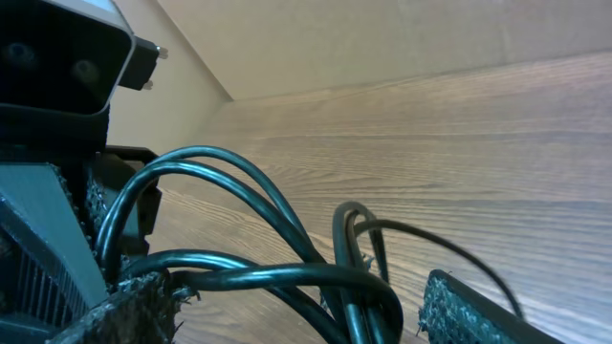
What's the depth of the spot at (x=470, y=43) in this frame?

0.513 m.

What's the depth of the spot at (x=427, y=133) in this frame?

0.497 m.

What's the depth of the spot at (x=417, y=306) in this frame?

0.336 m.

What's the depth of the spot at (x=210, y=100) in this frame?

1.077 m.

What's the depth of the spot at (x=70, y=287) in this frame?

0.090 m.

